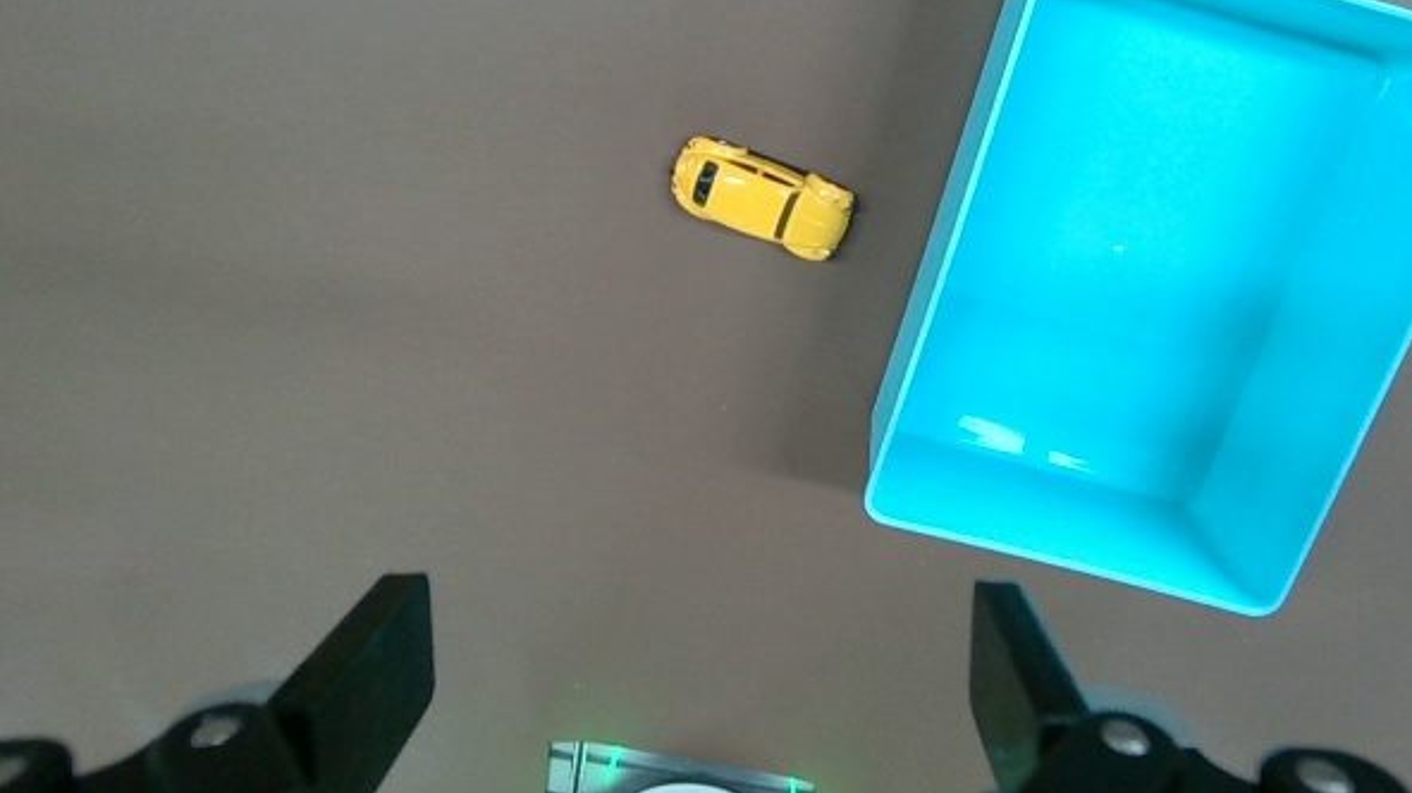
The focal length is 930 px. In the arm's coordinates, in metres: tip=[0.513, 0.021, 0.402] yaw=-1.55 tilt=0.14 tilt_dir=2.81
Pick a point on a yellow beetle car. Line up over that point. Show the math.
Yellow beetle car: at (729, 187)
Going straight down, the gripper lands at: (775, 207)
Offset right in the image ≈ -0.026 m
Offset up in the image ≈ 0.012 m
Image right, in the arm's axes = (cos(yaw), sin(yaw)) = (cos(-1.55), sin(-1.55)) = (0.021, -1.000)
Image up, in the arm's axes = (-sin(yaw), cos(yaw)) = (1.000, 0.021)
Move = offset right × image right + offset up × image up = -0.026 × (0.021, -1.000) + 0.012 × (1.000, 0.021) = (0.011, 0.026) m
New position = tip + move = (0.513, 0.021) + (0.011, 0.026) = (0.524, 0.047) m
Length of the move = √(0.011² + 0.026²) = 0.028 m
Already lined up (within 0.02 m)? 0.028 ≥ 0.02, so no
